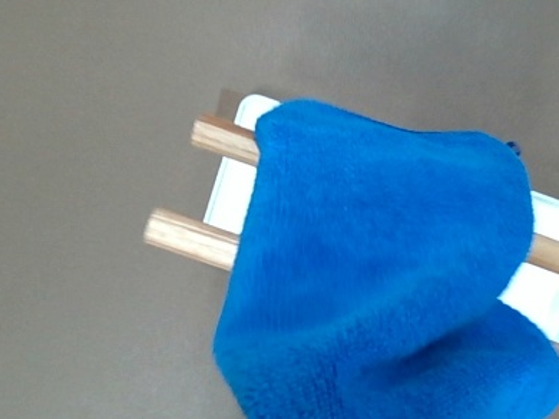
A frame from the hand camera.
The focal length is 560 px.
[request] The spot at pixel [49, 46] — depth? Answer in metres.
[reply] 0.351 metres.
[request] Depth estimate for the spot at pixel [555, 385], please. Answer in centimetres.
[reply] 15.9 centimetres.
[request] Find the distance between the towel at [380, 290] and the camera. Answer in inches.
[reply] 6.6 inches.
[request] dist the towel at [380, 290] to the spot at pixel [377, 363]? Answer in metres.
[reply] 0.026 metres.
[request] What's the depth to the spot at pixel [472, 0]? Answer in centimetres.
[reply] 33.0 centimetres.
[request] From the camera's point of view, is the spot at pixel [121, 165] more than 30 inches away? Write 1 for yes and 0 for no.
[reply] 0
